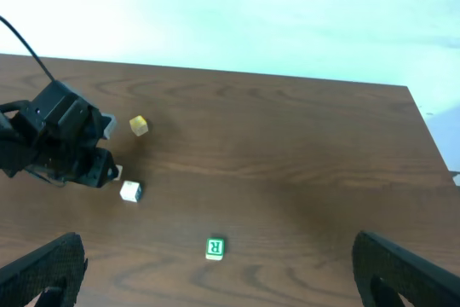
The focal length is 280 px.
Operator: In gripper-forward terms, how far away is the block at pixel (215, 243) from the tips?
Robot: 0.311 meters
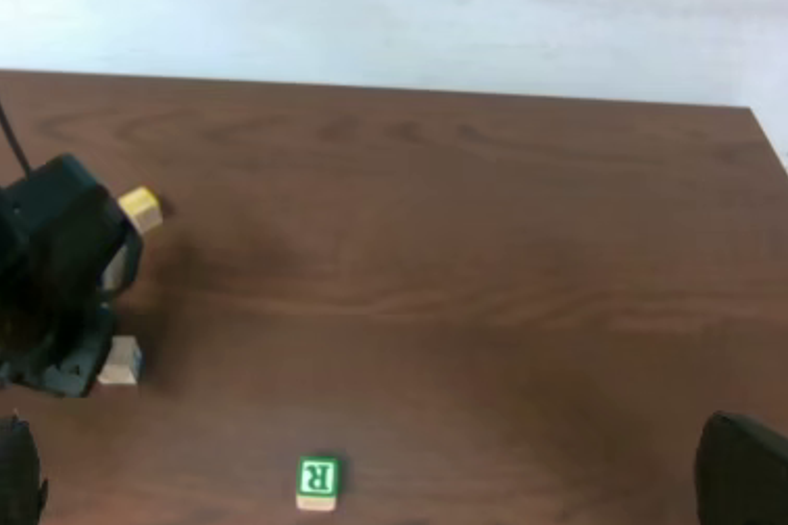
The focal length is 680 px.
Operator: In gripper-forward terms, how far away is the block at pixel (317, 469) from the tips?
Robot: 0.317 meters
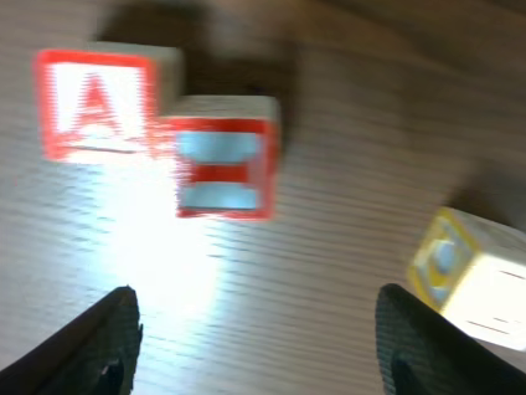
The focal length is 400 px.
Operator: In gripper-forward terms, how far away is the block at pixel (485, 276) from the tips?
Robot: 0.021 meters
